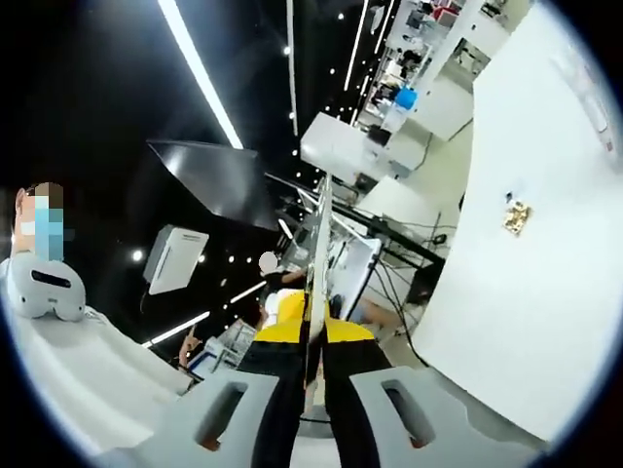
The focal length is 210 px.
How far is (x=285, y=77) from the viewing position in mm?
2744

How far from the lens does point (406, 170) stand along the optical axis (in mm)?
3772

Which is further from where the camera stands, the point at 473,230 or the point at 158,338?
the point at 158,338

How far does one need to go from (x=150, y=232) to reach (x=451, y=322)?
2812 mm

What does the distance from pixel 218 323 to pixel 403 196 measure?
203.33 inches

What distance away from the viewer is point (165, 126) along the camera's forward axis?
150.8cm

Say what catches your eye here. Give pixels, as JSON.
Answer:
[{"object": "white table", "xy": [507, 332]}]

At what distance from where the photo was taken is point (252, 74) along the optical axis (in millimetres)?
2135

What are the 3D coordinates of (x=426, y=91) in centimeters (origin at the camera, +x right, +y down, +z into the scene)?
(140.8, -171.1, 183.2)

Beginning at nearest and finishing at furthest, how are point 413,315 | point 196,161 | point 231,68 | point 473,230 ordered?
1. point 473,230
2. point 196,161
3. point 413,315
4. point 231,68

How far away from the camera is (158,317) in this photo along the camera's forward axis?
8.506 feet

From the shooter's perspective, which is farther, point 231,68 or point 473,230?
point 231,68

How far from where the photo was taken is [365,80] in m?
4.87

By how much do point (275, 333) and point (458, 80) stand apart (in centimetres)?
322.1

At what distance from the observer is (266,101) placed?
280.3 cm

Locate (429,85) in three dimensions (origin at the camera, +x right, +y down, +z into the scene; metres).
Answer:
(1.405, -1.735, 1.726)

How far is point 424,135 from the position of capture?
10.393 ft

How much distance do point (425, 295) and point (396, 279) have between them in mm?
417
